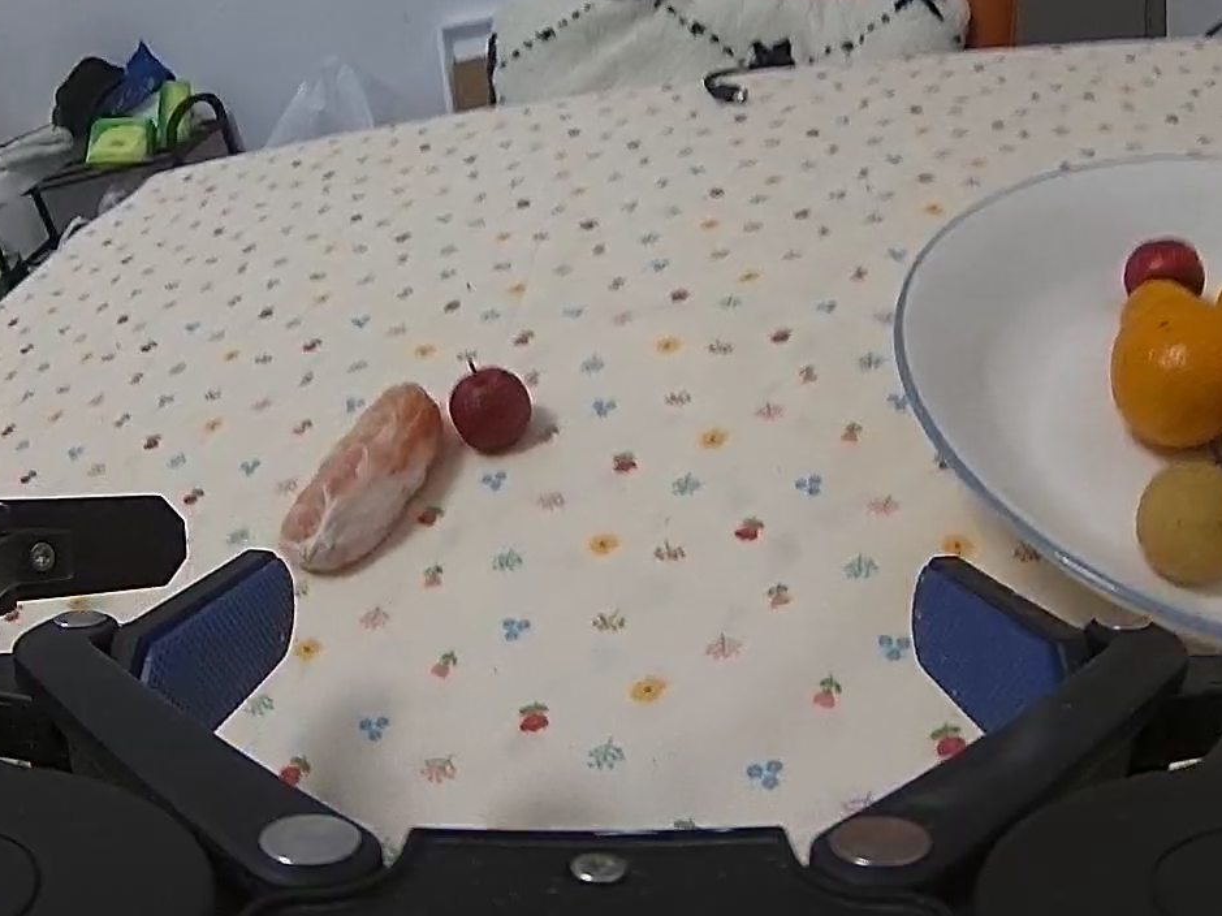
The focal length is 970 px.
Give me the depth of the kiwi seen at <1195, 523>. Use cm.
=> 17.2 centimetres or so.
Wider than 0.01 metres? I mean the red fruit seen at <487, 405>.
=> Yes
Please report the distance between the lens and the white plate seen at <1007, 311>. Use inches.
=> Roughly 10.2 inches.
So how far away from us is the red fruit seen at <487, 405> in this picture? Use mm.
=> I'd say 278 millimetres.
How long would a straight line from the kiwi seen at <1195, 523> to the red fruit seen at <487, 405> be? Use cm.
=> It's about 19.0 centimetres.
